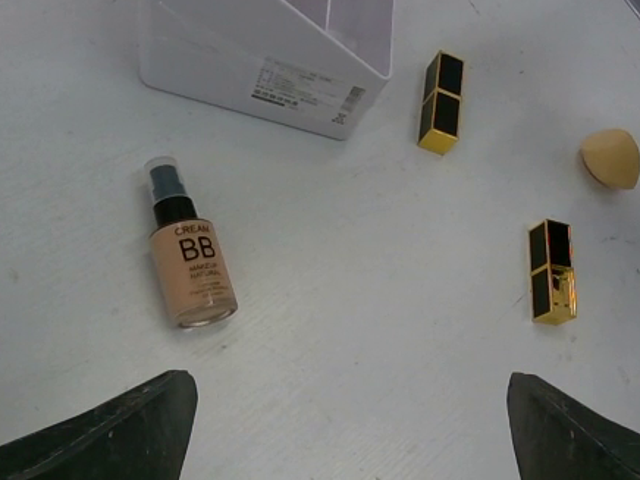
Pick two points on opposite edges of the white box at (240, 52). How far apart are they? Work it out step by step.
Real size: about 14.9 cm
Edge pixels: (138, 52), (391, 52)
Size in the image = 391 - 138 = 253 px
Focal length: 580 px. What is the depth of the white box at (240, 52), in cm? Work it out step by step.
Depth = focal length * real size / size in the image = 580 * 14.9 / 253 = 34.2 cm
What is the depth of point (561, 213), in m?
0.465
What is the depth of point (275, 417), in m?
0.334
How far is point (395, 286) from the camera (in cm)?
38.8
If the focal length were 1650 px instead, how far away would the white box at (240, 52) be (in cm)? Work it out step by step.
Depth = focal length * real size / size in the image = 1650 * 14.9 / 253 = 97.2 cm
